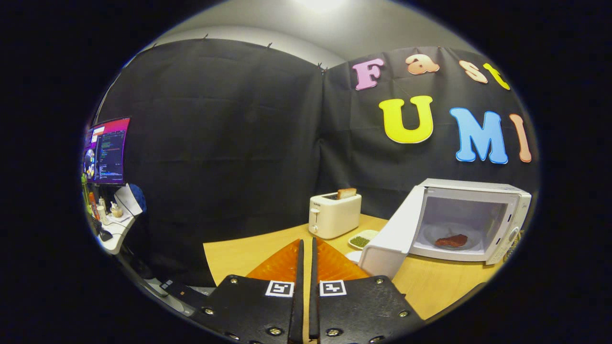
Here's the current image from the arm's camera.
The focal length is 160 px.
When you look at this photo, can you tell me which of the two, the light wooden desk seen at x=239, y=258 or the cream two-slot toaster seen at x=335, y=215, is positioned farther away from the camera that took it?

cream two-slot toaster

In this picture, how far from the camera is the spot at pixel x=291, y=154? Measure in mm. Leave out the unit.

942

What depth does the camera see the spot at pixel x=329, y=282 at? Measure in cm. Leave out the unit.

6.9

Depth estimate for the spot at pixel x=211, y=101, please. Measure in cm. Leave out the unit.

60.7

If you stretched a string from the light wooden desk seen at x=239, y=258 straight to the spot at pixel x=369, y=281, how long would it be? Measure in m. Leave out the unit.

0.395

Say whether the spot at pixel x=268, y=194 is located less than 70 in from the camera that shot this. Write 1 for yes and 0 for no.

1

